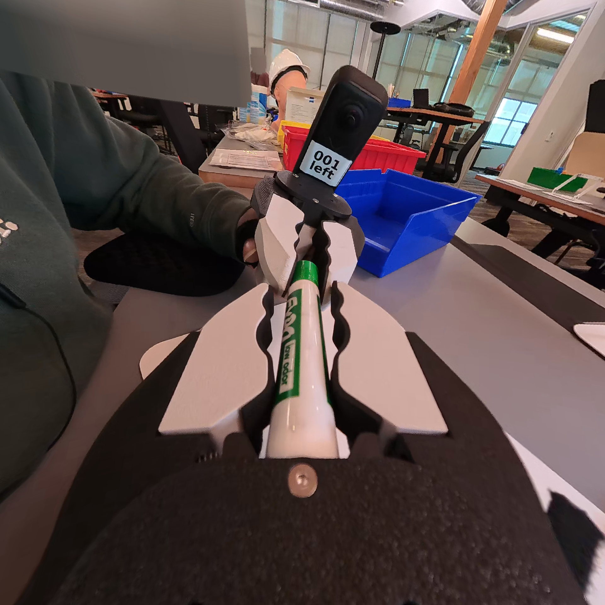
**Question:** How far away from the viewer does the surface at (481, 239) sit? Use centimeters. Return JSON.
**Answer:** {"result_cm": 59.3}

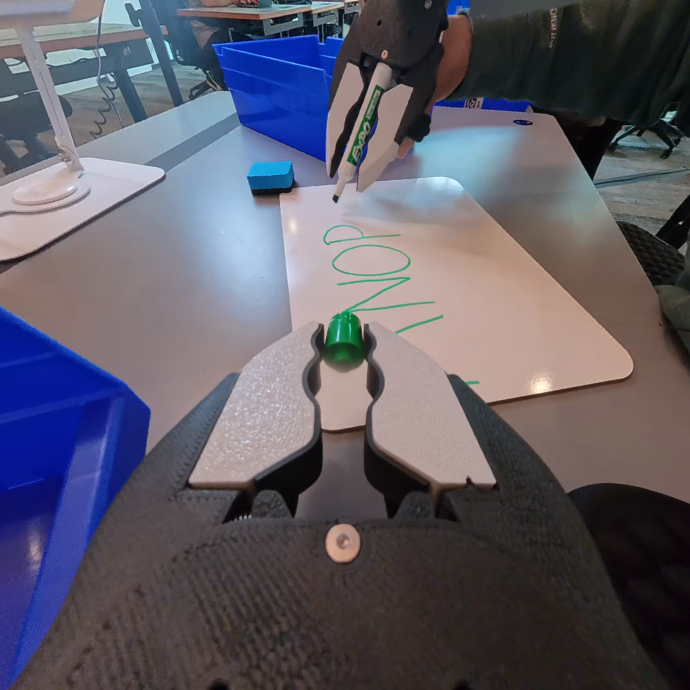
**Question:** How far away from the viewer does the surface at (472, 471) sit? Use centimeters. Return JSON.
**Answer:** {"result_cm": 6.6}

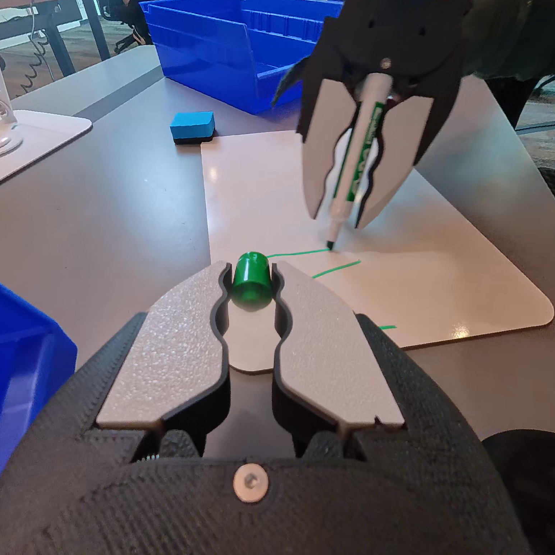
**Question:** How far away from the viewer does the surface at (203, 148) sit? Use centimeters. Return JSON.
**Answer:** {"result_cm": 35.7}

